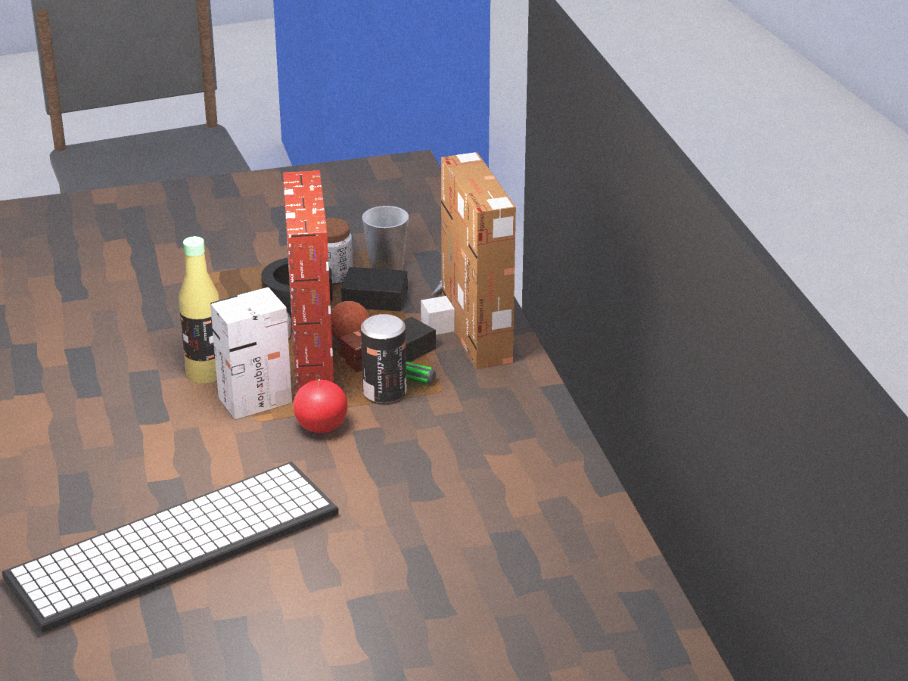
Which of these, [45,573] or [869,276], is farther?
[869,276]

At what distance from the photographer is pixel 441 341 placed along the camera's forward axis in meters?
2.81

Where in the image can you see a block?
(438,314)

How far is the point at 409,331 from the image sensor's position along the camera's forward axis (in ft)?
9.08

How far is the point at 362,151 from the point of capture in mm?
4678

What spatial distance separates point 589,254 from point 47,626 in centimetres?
129.2

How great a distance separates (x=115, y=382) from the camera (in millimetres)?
2714

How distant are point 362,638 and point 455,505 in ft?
0.97

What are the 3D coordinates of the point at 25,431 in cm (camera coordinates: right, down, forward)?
(-63.0, 13.4, 260.4)

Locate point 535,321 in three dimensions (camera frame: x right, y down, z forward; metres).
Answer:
(0.164, -0.037, 3.566)

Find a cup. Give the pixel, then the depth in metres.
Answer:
(386, 236), 2.924 metres

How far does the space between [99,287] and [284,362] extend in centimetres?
49.2

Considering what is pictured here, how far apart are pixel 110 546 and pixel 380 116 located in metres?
2.46

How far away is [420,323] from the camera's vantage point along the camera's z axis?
2788 millimetres

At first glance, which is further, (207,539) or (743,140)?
(743,140)

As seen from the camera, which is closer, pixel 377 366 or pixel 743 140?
pixel 377 366

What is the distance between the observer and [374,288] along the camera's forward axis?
287.7cm

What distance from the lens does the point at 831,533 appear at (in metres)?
2.30

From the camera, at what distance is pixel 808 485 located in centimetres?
234.6
